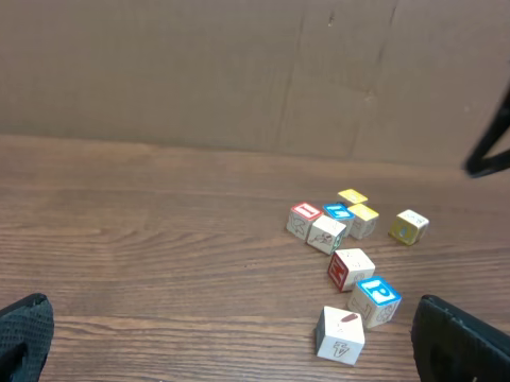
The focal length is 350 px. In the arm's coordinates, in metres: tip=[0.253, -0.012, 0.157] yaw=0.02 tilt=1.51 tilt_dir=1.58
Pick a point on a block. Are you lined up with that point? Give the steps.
Block: at (340, 340)
Spot straight below the gripper: below the picture
Error right in the picture ≈ 0.106 m
Error up in the picture ≈ 0.107 m
Picture right, in the arm's axes = (cos(yaw), sin(yaw)) = (cos(0.02), sin(0.02)) = (1.000, 0.020)
Picture up, in the arm's axes = (-sin(yaw), cos(yaw)) = (-0.020, 1.000)
Move = error right × picture right + error up × picture up = 0.106 × (1.000, 0.020) + 0.107 × (-0.020, 1.000) = (0.104, 0.109) m
New position = tip + move = (0.253, -0.012) + (0.104, 0.109) = (0.357, 0.097) m
Distance to move = √(0.104² + 0.109²) = 0.151 m
Lined up (within 0.02 m)? 0.151 ≥ 0.02, so no
